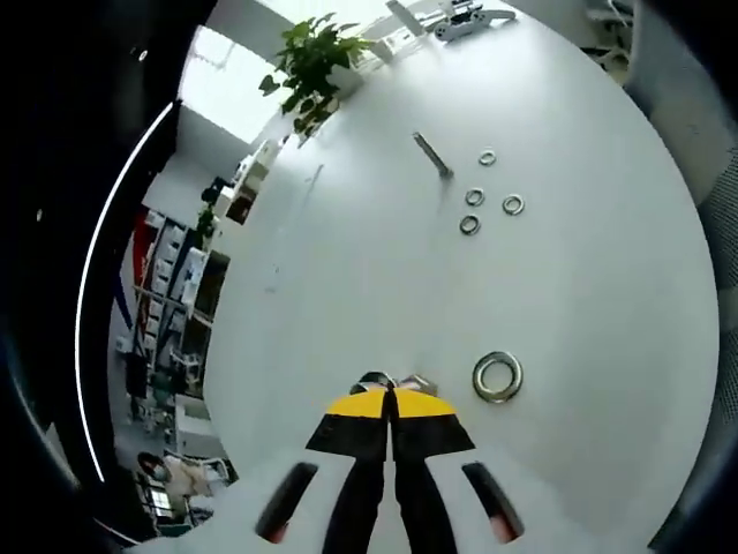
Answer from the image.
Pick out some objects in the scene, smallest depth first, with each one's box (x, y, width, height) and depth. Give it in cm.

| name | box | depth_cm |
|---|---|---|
| metal bolt | [398, 374, 40, 22] | 17.5 |
| metal bolt | [413, 132, 40, 46] | 23.0 |
| green potted plant | [195, 202, 21, 47] | 252.5 |

